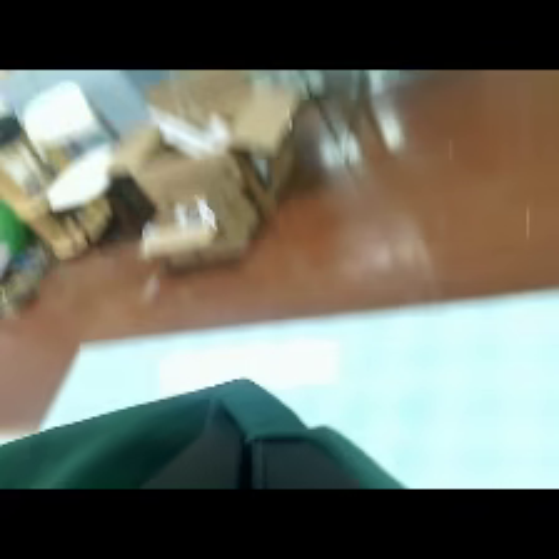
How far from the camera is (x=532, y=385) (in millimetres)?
647

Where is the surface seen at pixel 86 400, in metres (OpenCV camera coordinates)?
(-0.284, 0.160, 1.038)

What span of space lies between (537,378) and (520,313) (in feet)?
0.335

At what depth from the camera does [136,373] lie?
1.019 metres

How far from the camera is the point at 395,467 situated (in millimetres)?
659

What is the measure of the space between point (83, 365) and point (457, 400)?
0.714 meters

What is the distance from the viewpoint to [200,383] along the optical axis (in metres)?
0.918

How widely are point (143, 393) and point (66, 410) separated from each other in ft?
0.580

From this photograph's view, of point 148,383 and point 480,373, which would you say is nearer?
point 480,373

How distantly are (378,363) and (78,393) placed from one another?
576 mm

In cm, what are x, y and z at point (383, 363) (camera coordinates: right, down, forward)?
(18.8, 6.8, 76.7)

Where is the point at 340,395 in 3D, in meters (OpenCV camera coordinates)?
(0.131, 0.111, 0.764)

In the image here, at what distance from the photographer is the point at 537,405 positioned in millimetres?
630

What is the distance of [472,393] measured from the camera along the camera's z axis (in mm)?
677

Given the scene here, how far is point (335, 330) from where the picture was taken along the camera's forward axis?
85.0 cm

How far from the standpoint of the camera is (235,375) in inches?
35.07

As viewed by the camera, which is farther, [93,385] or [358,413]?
[93,385]

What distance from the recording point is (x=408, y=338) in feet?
2.547

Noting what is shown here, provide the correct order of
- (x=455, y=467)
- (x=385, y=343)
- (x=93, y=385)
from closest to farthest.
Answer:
(x=455, y=467), (x=385, y=343), (x=93, y=385)

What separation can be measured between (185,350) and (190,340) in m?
0.022

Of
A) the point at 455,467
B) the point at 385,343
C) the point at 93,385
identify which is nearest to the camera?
the point at 455,467

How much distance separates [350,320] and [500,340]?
214 millimetres

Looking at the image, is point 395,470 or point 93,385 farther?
point 93,385
